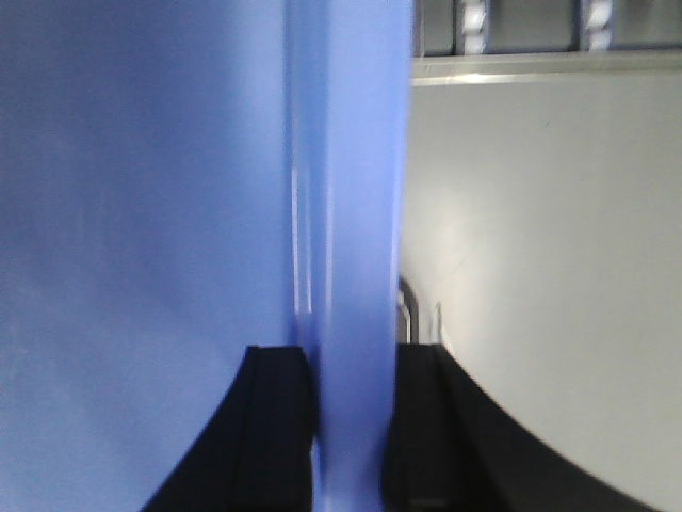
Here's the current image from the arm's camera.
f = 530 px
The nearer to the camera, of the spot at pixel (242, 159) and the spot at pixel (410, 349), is the spot at pixel (410, 349).
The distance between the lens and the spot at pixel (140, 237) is 16 cm.
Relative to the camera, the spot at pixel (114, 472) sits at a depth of 18 cm.
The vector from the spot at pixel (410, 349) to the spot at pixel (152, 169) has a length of 10 cm.
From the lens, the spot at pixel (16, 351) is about 17 cm away.
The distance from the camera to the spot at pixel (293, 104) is 16 cm.
